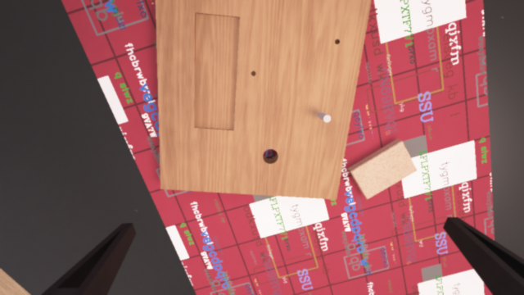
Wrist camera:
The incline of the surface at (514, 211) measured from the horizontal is 0°.
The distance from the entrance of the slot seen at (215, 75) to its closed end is 4 millimetres.
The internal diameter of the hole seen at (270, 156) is 15 millimetres.
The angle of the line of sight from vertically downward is 16°.
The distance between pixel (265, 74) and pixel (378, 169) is 152 millimetres.
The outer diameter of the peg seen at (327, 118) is 6 millimetres.
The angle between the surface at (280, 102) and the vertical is 90°.
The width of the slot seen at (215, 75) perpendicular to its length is 38 millimetres.
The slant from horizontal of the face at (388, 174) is 0°.
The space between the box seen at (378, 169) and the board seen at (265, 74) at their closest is 12 millimetres.
